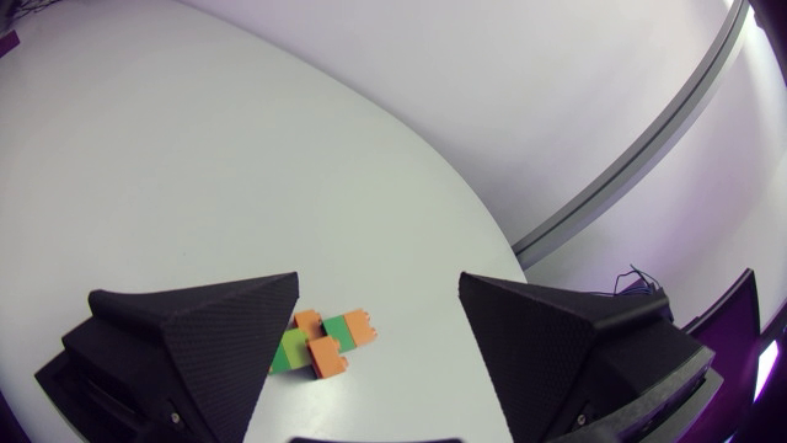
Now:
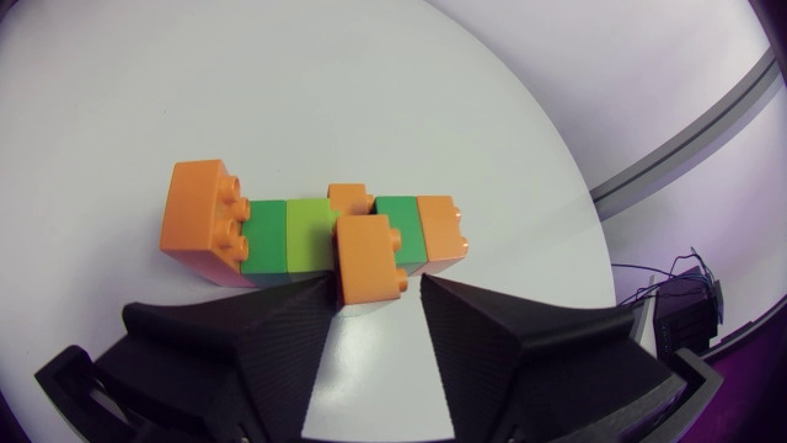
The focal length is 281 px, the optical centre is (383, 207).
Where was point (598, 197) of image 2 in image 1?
[521, 248]
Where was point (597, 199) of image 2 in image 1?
[520, 250]
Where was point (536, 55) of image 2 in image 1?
[460, 131]
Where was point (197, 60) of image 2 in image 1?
[193, 205]
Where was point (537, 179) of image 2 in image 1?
[454, 253]
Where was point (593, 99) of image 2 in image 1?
[514, 159]
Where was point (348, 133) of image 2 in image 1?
[306, 257]
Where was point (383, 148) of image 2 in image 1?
[330, 263]
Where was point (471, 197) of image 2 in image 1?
[394, 285]
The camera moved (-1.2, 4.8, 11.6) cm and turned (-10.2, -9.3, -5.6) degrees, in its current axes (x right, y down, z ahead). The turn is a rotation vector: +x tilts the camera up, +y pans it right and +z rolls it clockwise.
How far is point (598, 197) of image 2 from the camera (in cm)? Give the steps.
Match in image 1: (521, 248)
Lens distortion: too large to triangulate
Estimated depth ≈ 43.5 cm
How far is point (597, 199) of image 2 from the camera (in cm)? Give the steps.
Match in image 1: (520, 250)
Lens distortion: too large to triangulate
Estimated depth ≈ 43.6 cm
